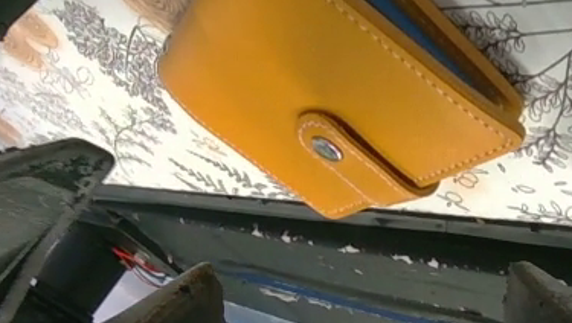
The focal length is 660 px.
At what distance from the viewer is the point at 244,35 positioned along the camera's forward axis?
165 mm

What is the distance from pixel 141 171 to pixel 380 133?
245mm

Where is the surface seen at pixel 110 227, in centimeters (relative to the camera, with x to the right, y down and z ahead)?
(-13.7, 5.3, 54.1)

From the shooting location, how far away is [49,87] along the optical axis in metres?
0.35

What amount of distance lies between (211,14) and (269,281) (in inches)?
11.02

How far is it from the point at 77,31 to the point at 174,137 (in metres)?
0.06

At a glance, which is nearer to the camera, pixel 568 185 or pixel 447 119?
pixel 447 119

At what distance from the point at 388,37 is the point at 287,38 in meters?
0.03

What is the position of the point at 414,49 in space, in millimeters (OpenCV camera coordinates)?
(26, -23, 134)

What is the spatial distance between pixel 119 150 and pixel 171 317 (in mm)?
275

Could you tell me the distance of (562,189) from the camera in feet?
0.56

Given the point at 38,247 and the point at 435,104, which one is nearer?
the point at 435,104

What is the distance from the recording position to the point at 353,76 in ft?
0.50

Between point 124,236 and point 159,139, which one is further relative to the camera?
point 124,236

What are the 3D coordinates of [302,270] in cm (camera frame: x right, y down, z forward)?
(1.0, 6.1, 37.0)

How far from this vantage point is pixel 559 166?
0.531 ft

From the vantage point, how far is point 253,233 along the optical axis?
1.184 feet

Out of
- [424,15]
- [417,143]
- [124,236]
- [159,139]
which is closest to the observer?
[424,15]

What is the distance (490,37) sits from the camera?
5.52 inches

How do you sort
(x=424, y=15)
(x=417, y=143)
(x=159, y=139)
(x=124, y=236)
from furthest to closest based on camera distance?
1. (x=124, y=236)
2. (x=159, y=139)
3. (x=417, y=143)
4. (x=424, y=15)

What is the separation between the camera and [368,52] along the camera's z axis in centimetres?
14.1

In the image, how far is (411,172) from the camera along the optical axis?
0.17 m

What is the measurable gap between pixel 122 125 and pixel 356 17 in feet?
0.74
